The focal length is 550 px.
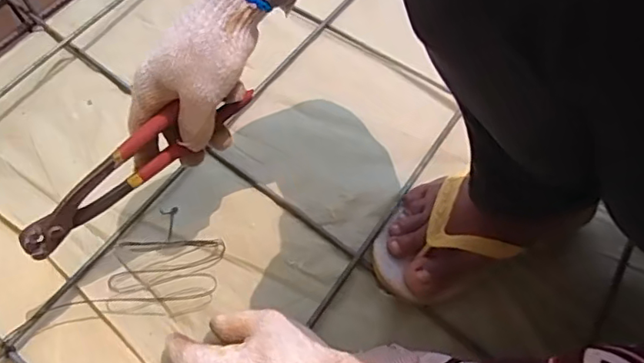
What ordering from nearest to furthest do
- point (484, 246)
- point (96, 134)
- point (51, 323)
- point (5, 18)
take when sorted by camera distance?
1. point (51, 323)
2. point (484, 246)
3. point (96, 134)
4. point (5, 18)

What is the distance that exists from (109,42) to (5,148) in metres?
0.196

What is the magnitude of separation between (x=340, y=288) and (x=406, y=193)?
128 millimetres

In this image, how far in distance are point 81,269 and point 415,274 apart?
316 millimetres

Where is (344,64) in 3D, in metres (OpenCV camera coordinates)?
(0.027, -0.151, 0.715)

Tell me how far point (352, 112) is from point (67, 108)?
0.346 m

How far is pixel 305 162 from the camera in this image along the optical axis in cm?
62.3

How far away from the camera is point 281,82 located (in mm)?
679

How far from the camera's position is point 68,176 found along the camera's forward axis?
56.9cm

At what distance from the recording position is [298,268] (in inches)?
21.69

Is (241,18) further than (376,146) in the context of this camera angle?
No

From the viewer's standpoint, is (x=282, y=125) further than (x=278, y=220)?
Yes

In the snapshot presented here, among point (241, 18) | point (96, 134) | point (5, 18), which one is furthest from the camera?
point (5, 18)

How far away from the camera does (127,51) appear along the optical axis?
2.249ft

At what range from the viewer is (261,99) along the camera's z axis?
663mm

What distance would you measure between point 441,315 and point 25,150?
47.5 centimetres

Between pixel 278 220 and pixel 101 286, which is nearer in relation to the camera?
pixel 101 286

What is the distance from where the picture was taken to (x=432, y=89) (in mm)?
716

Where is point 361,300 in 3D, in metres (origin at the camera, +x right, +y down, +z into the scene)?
(0.035, 0.113, 0.544)

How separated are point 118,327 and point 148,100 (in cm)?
22.1

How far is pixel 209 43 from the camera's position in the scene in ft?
1.295

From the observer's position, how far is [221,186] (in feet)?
1.960

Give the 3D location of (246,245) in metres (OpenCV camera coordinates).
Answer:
(-0.077, 0.064, 0.555)
